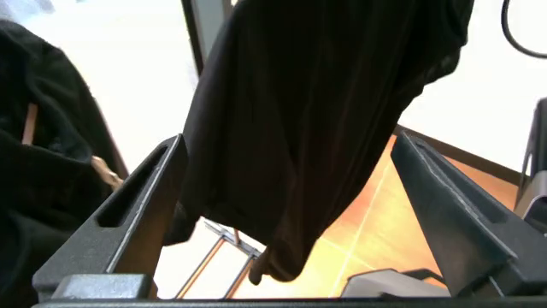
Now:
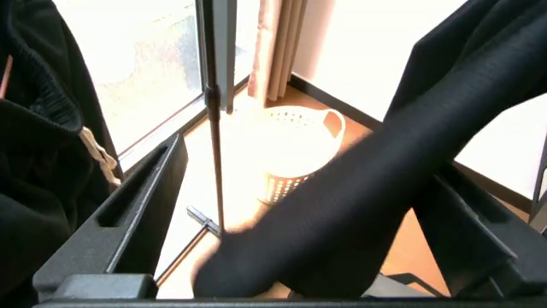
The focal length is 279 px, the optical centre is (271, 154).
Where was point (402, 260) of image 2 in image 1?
[418, 256]
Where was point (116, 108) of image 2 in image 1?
[130, 132]
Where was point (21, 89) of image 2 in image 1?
[42, 131]
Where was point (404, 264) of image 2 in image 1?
[420, 260]
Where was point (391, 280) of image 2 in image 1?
[405, 276]
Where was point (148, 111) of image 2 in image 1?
[160, 132]
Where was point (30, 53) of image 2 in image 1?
[46, 101]
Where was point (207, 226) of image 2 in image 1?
[223, 236]
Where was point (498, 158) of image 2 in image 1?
[511, 145]
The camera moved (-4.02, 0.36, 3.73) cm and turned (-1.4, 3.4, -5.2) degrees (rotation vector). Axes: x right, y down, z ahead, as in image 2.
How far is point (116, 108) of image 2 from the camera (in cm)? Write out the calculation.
Same point in image 1: (130, 132)
Lens distortion: small
With the camera's turn undone = (130, 132) rotated by (1.4, -3.4, 5.2) degrees = (111, 110)
Disparity in x = 111 − 116 = -5 px, too small to triangulate
Estimated depth ≈ 113.7 cm
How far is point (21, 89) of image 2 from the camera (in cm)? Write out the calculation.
Same point in image 1: (42, 131)
Lens distortion: small
With the camera's turn undone = (42, 131) rotated by (1.4, -3.4, 5.2) degrees = (16, 100)
Disparity in y = 100 − 89 = 11 px
Pixels from centre = 100 − 154 = -54 px
Depth = (focal length × move down − pixels from centre × move ahead) ÷ disparity = (279 × 0.36 − (-54) × 3.73) ÷ 11 = (100.44 − (-201.42)) ÷ 11 = 301.86 ÷ 11 = 27.4 cm
